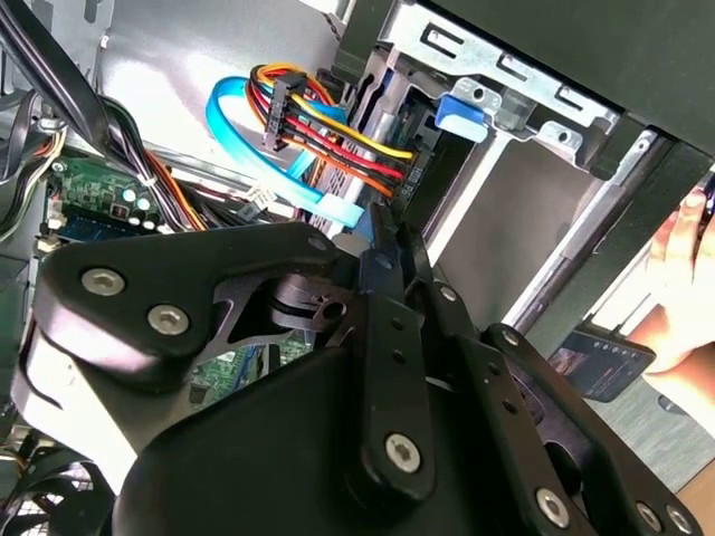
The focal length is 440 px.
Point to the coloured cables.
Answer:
[336, 139]

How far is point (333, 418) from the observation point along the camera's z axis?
0.074 m

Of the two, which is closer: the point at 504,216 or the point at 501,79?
the point at 501,79

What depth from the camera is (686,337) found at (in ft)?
1.396

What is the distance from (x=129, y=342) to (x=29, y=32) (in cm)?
13.6

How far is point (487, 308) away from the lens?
0.232 metres

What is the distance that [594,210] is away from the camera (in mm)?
158

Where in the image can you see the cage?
(525, 101)

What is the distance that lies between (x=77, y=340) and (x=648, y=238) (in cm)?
17.6

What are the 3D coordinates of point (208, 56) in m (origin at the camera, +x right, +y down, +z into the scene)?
(-0.089, -0.126, 0.264)

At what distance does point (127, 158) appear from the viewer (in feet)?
0.716

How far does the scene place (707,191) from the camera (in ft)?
1.116

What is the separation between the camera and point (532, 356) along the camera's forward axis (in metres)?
0.112

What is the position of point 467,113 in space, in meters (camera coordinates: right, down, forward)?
(0.036, -0.049, 0.141)

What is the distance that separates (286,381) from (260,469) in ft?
0.058

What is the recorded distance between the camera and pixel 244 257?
95mm

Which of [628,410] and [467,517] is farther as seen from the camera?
[628,410]

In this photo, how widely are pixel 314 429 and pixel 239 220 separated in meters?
0.203

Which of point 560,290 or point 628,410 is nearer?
point 560,290
